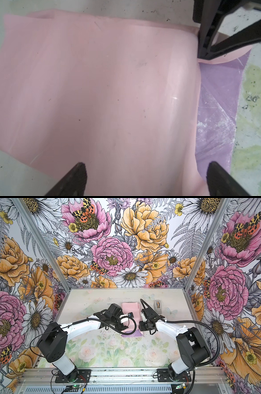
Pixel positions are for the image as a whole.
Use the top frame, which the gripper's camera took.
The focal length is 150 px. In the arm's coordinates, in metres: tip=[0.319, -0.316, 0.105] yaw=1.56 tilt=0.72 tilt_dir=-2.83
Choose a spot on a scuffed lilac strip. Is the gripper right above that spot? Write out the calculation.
Scuffed lilac strip: at (219, 101)
Spot straight below the gripper: (151, 167)
Offset right in the image ~ 0.063 m
Offset up in the image ~ 0.051 m
Image right, in the arm's axes = (cos(yaw), sin(yaw)) = (cos(1.56), sin(1.56)) = (0.011, 1.000)
Image up, in the arm's axes = (-sin(yaw), cos(yaw)) = (-1.000, 0.011)
Move = offset right * image right + offset up * image up = 0.063 * (0.011, 1.000) + 0.051 * (-1.000, 0.011) = (-0.050, 0.064) m
New position = tip + move = (0.319, -0.316) + (-0.050, 0.064) = (0.269, -0.252) m
Distance to move = sqrt((-0.050)**2 + 0.064**2) = 0.081 m
Lined up (within 0.02 m)? 0.081 >= 0.02, so no
